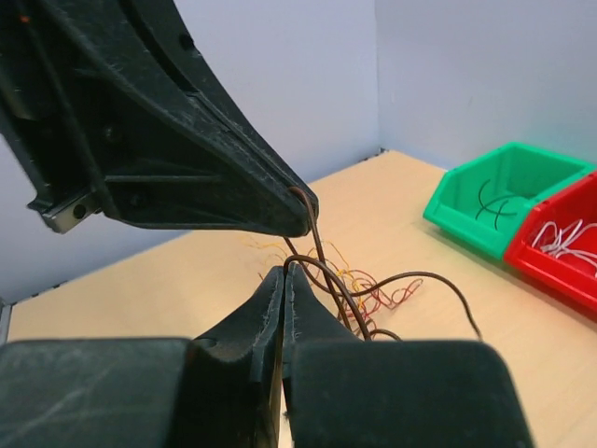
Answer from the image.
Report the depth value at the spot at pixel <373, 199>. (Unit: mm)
613
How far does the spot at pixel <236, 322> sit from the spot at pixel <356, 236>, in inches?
17.9
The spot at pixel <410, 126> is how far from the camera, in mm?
703
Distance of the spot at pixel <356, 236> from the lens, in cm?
53.3
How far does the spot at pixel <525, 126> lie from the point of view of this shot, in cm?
51.5
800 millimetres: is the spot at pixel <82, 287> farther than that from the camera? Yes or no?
no
